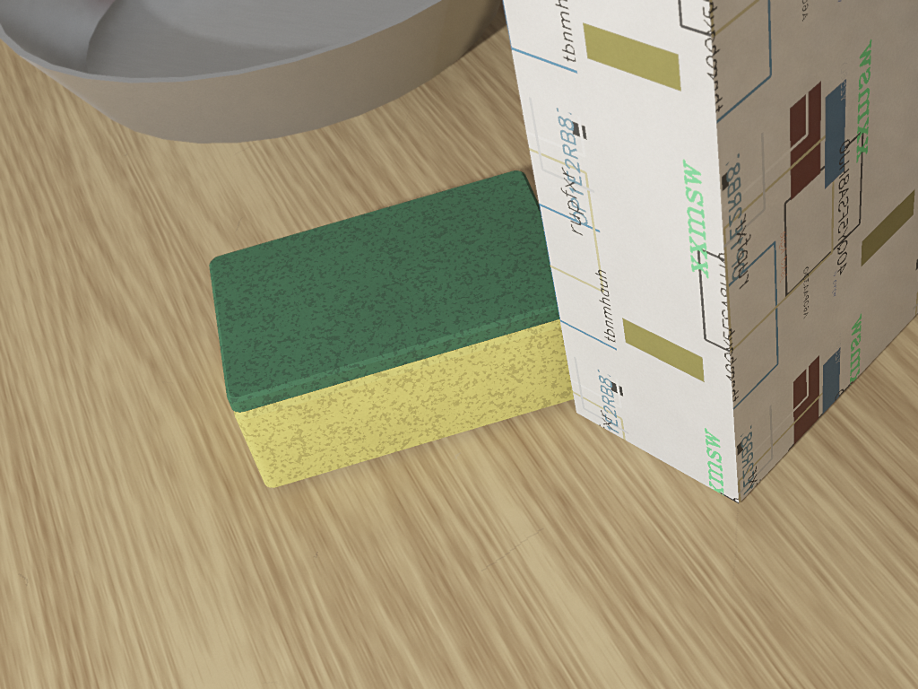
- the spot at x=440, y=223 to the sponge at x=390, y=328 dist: 4.5 cm.
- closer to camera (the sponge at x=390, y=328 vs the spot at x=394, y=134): The sponge at x=390, y=328.
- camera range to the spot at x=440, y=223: 40.1 cm.
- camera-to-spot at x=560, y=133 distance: 31.1 cm.
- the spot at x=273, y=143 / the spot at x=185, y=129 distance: 3.5 cm.
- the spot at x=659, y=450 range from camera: 36.8 cm.
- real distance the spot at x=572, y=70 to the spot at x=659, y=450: 12.1 cm.
